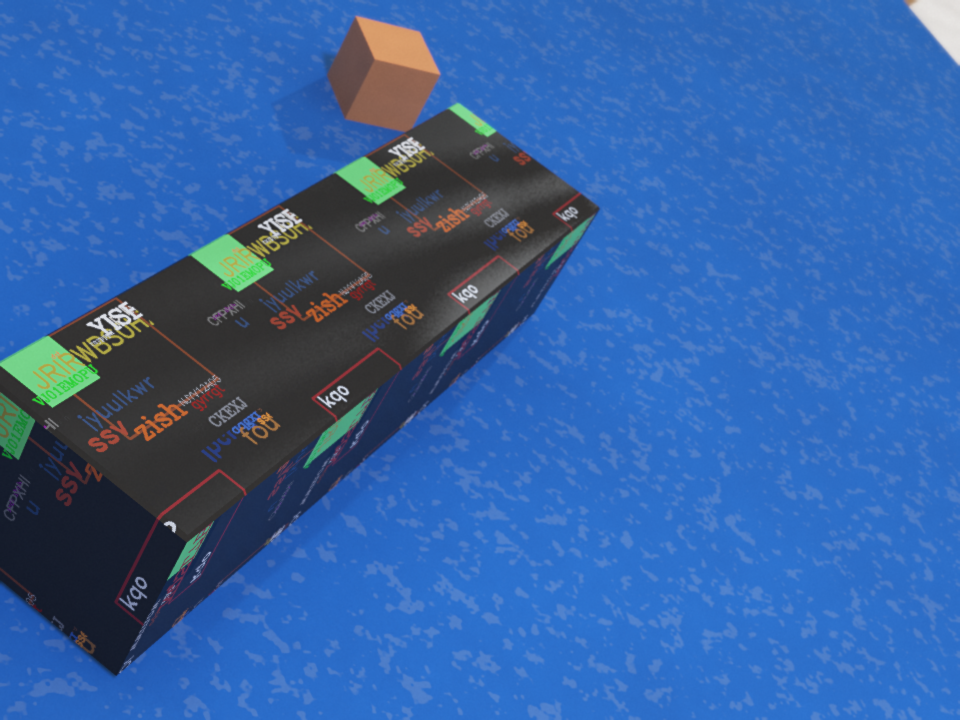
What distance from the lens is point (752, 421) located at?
1.619ft

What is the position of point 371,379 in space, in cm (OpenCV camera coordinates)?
(-2.3, 0.4, 35.6)

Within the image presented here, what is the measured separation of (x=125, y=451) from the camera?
307mm

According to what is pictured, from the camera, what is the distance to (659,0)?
70.3 cm

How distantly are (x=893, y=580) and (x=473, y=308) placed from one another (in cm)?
15.5

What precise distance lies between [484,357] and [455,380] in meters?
0.019

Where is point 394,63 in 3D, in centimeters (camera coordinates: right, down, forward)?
(-2.6, -8.9, 50.5)

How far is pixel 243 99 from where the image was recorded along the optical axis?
0.496 metres

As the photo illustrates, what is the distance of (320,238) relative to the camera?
0.386 m

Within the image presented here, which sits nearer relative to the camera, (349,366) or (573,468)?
(349,366)

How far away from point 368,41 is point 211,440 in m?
0.219

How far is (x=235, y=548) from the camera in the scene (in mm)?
338

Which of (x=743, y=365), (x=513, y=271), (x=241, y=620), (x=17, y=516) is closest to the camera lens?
(x=17, y=516)

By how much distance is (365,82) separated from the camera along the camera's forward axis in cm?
50.7

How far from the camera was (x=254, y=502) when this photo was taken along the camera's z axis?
0.325 m

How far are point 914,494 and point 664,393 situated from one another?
8.6cm

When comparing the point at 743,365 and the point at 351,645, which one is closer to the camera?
the point at 351,645
